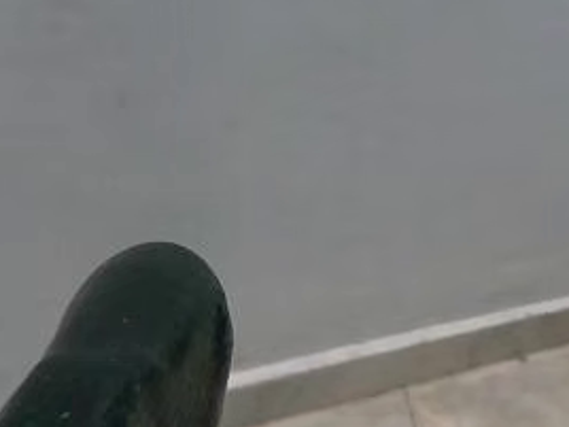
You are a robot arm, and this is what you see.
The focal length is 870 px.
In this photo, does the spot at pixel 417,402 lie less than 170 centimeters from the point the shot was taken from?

Yes.

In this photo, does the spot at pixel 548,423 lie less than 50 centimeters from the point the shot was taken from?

No.

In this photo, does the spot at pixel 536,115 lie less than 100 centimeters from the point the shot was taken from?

Yes.

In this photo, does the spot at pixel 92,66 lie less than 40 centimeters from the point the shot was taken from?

No.

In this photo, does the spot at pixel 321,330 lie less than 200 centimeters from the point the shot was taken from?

Yes.

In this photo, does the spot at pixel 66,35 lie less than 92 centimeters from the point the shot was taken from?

Yes.

